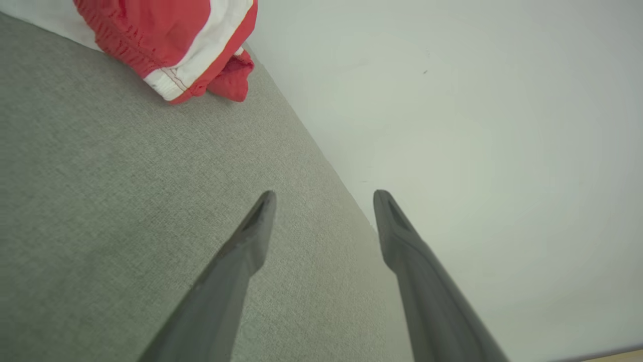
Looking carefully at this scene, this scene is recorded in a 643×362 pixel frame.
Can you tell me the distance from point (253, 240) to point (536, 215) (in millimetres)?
860

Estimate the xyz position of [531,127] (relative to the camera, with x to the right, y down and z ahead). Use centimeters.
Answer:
(48.6, -10.9, 55.5)

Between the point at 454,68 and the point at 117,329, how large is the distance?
62.3 cm

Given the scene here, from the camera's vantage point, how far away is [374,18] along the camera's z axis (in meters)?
0.477

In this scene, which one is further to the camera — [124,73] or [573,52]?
[573,52]

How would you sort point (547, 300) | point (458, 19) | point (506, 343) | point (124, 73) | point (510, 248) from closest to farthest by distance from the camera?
point (124, 73), point (458, 19), point (510, 248), point (547, 300), point (506, 343)

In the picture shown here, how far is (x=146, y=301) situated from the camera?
0.132 metres

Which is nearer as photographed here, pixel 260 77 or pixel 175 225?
pixel 175 225

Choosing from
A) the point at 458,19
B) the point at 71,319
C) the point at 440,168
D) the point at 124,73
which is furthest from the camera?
the point at 440,168

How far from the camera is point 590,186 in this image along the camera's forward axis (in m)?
0.612

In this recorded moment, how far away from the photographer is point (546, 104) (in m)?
0.527

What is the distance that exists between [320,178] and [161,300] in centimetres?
26.0

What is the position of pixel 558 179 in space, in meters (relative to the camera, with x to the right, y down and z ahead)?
(0.612, 0.013, 0.613)

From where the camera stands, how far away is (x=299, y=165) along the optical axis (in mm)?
327

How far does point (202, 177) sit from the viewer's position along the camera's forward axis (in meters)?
0.190

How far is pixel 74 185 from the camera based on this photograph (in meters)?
0.124

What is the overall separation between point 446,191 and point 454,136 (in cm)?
15.9

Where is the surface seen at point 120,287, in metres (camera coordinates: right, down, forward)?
(-0.105, 0.059, 0.125)

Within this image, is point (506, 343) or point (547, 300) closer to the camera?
point (547, 300)

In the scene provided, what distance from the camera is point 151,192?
0.506 feet

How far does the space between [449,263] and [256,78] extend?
79.3 cm

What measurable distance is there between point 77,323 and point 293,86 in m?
0.525

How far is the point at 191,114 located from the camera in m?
0.204
